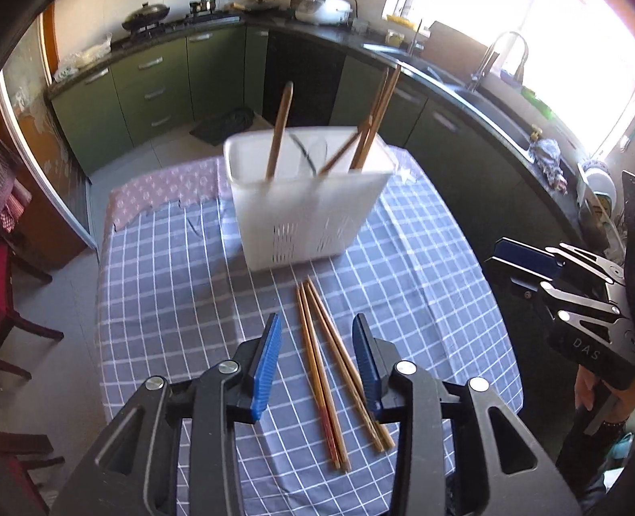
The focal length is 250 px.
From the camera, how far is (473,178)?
68.0 cm

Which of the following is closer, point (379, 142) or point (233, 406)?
point (233, 406)

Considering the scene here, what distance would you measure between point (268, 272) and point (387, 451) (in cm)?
27.0

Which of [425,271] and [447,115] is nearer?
[425,271]

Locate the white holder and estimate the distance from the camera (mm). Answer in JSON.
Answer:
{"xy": [306, 210], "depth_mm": 214}

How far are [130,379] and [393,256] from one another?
1.285 feet

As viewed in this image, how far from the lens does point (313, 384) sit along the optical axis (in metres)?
0.249

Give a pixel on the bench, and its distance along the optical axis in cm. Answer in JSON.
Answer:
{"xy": [165, 303], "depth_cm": 26.0}

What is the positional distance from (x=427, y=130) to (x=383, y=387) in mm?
890

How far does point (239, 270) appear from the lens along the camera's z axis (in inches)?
11.73

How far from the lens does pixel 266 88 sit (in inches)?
50.06

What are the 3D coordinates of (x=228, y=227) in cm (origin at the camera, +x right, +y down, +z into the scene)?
(-12.3, -4.3, 32.4)

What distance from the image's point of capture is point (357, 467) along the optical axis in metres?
0.206

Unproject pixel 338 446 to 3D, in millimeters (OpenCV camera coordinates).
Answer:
(23, 210, 216)

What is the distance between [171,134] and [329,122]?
113.8 centimetres

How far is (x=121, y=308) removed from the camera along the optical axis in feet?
0.794

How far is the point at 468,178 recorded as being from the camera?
69.4 cm

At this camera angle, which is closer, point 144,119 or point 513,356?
point 513,356

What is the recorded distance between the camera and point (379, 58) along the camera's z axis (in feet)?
2.194
